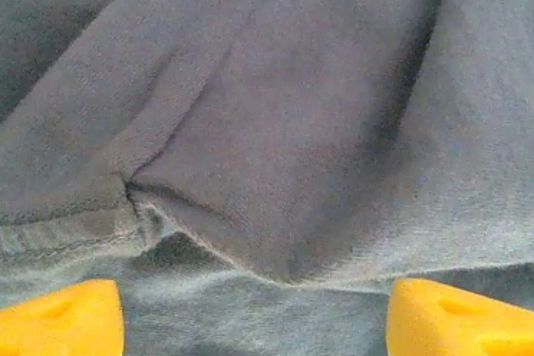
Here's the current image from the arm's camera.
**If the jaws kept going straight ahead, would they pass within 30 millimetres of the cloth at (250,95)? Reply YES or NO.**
YES

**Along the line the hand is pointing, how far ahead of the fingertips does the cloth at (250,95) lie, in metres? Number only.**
0.05

